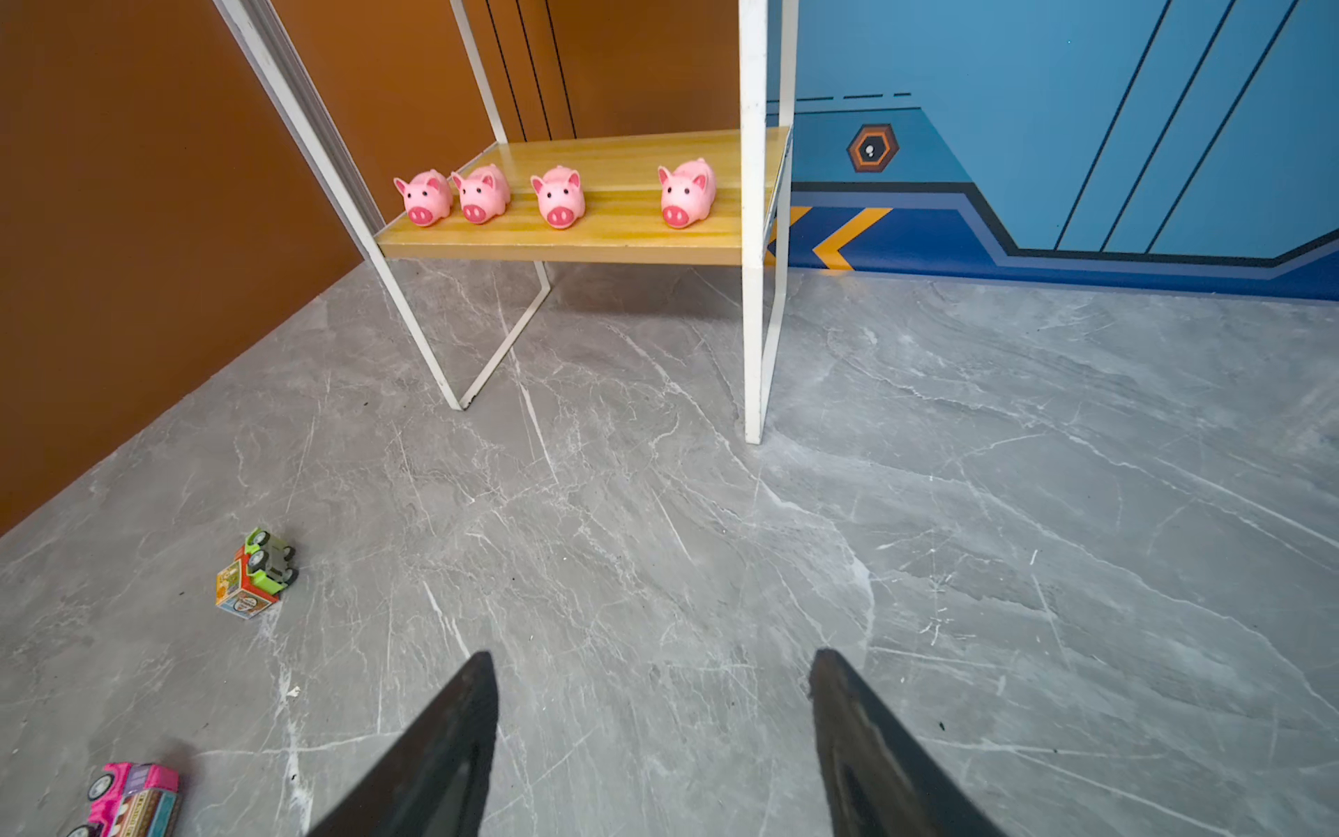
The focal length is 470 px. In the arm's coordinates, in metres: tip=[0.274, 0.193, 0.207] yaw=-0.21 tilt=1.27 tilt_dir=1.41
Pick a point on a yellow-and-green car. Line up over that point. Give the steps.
Yellow-and-green car: at (253, 576)
Where the gripper would land: (710, 819)
Gap right in the image ≈ -0.309 m
Gap up in the image ≈ 0.130 m
Image right, in the arm's axes = (cos(yaw), sin(yaw)) = (cos(-0.21), sin(-0.21)) = (0.978, -0.208)
Image up, in the arm's axes = (-sin(yaw), cos(yaw)) = (0.208, 0.978)
Move = gap right × image right + gap up × image up = -0.309 × (0.978, -0.208) + 0.130 × (0.208, 0.978) = (-0.275, 0.191) m
Goal = tip + move = (0.274, 0.193) + (-0.275, 0.191) = (-0.001, 0.384) m
Length of the move = √((-0.275)² + 0.191²) = 0.335 m
Lined up already (within 0.02 m)? 0.335 ≥ 0.02, so no
